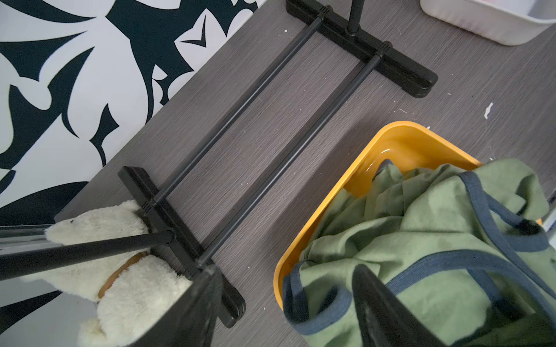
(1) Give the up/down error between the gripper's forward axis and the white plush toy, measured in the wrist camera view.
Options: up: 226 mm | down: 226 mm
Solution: down: 226 mm
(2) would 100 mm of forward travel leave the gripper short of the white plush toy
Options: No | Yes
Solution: Yes
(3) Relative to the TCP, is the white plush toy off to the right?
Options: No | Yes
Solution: No
